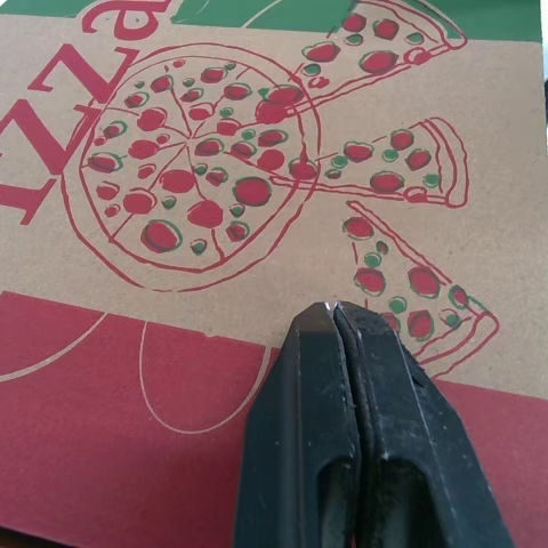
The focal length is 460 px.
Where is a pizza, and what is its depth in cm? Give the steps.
Pixel: (443, 324)
Edge pixels: (342, 226), (471, 354)
Apparent span = √((471 - 342)² + (354 - 226)²) = 182 px
True span ≈ 4.3 cm
Distance from the camera = focal length × true span / apparent span = 460 × 4.3 / 182 = 10.9 cm
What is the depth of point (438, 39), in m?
0.151
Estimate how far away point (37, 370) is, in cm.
10.1
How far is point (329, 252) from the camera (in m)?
0.113
